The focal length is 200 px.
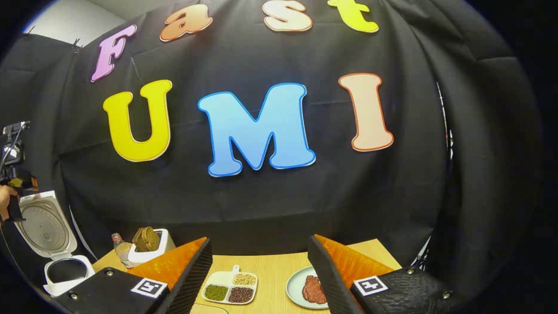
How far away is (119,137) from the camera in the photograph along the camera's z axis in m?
0.543

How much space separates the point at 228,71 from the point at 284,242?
0.725 m

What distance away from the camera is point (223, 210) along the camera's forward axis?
616 mm

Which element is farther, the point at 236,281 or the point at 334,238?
the point at 334,238

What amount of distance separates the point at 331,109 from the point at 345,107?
5.5cm

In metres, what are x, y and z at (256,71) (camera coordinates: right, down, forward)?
(-0.070, -0.337, 0.596)

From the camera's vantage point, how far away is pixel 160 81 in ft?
1.863

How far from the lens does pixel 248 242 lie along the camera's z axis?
625 millimetres

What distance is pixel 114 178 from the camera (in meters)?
0.556

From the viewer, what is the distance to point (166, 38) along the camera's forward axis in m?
0.554

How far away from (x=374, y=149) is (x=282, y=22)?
66.7cm

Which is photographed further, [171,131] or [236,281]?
[171,131]

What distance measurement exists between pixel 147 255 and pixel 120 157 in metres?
0.447

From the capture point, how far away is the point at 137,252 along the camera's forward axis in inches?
15.03

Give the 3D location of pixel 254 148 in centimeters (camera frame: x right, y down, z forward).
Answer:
(-7.9, -2.9, 60.8)

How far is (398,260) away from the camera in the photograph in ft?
2.052

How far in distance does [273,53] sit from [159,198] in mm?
740

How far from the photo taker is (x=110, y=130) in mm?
523

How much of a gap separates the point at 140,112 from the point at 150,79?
15.9 centimetres

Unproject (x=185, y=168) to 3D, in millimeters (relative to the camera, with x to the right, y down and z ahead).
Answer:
(-320, 43, 603)

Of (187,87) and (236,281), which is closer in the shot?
(236,281)
